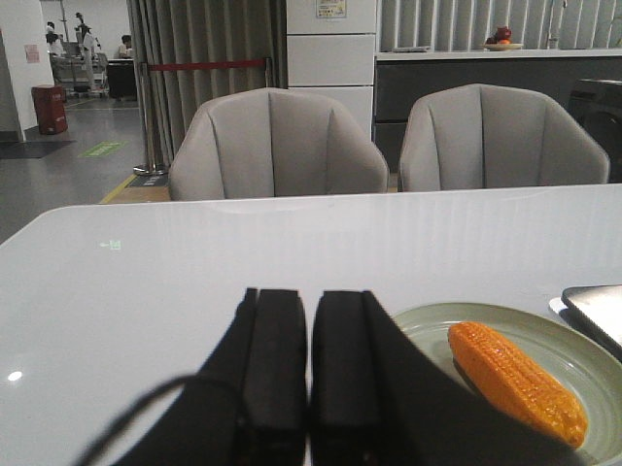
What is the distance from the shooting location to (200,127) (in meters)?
1.078

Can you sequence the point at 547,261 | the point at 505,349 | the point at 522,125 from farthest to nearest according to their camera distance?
1. the point at 522,125
2. the point at 547,261
3. the point at 505,349

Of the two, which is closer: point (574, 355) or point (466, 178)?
point (574, 355)

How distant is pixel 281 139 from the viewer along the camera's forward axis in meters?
1.154

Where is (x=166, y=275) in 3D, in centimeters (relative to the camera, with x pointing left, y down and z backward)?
(18.1, 8.0, -59.6)

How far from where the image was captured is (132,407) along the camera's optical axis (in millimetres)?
379

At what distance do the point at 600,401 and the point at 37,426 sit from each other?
421mm

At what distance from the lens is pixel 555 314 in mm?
459

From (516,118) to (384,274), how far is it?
31.05 inches

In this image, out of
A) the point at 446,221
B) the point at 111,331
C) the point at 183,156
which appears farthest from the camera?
the point at 183,156

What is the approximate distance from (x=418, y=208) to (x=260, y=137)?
1.585ft

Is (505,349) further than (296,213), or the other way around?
(296,213)

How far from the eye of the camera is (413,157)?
110.7 cm

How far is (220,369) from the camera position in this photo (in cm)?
8.0

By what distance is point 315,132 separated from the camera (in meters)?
1.137

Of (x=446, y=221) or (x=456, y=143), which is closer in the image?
(x=446, y=221)

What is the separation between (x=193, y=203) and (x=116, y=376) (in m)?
0.462

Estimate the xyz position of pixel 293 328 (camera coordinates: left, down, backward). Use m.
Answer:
(0.004, 0.023, -0.095)

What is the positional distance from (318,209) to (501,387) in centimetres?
51.3

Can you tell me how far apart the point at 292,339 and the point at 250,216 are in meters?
0.700

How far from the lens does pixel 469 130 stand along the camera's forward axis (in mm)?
1196

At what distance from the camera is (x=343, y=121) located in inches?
44.32

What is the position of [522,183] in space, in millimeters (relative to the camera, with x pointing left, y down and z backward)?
(-521, -68, -1186)
